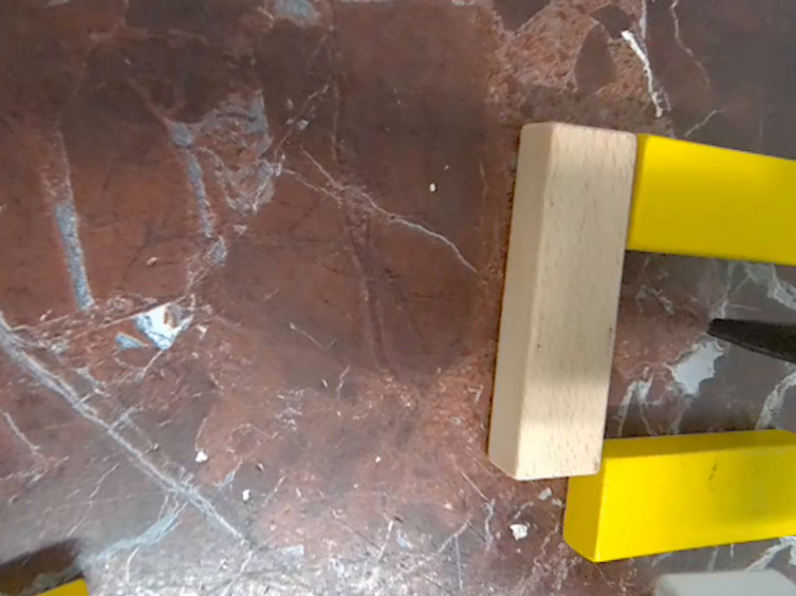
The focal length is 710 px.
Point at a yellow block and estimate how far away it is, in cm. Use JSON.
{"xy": [718, 487], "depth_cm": 22.0}
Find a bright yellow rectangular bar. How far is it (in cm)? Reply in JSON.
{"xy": [732, 205], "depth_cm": 20.7}
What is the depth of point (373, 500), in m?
0.193
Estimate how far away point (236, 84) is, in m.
0.166
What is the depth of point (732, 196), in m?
0.206
